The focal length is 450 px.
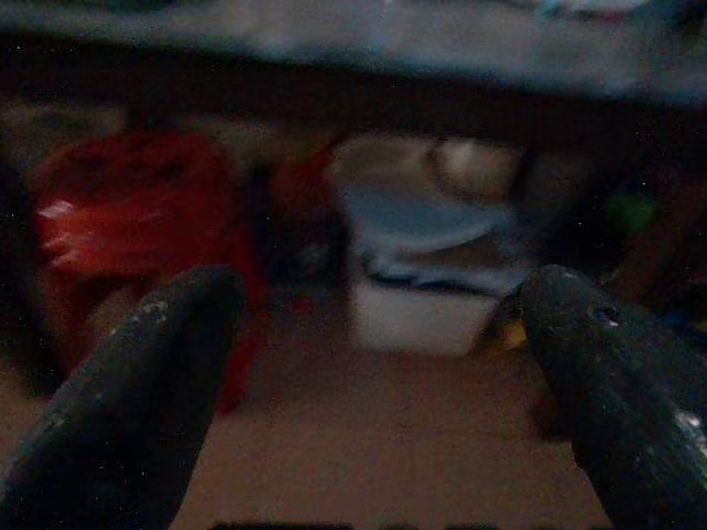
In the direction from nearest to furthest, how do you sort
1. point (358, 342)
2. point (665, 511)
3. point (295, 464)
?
point (665, 511) → point (295, 464) → point (358, 342)

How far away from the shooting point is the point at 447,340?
97.6 centimetres

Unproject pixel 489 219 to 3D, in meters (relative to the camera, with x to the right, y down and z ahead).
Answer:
(0.296, -0.099, 1.004)

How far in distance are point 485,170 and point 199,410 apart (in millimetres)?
1011

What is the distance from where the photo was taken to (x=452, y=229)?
929 mm

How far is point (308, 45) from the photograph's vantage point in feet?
1.398

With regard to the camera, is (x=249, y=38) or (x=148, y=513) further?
(x=249, y=38)

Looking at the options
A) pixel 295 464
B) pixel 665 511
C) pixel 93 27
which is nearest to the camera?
pixel 665 511

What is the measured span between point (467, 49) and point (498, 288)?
51.8cm

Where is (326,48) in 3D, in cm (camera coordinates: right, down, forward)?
(-3.0, -20.6, 42.9)

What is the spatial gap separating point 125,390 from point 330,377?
0.911 metres

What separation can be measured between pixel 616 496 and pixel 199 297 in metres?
0.074

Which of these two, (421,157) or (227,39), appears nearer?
(227,39)

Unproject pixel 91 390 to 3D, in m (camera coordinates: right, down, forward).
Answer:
(-0.036, 0.017, 0.061)

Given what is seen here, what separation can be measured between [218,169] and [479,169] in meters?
0.565

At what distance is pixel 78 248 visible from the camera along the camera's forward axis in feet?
2.082

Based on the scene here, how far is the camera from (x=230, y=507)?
0.754 metres

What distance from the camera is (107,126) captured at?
87.5 centimetres

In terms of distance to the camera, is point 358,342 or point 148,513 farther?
point 358,342

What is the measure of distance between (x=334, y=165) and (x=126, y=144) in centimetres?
42.7

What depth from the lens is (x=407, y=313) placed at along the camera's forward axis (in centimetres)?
92.0

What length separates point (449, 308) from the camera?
90.9 centimetres

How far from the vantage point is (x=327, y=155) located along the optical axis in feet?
3.421
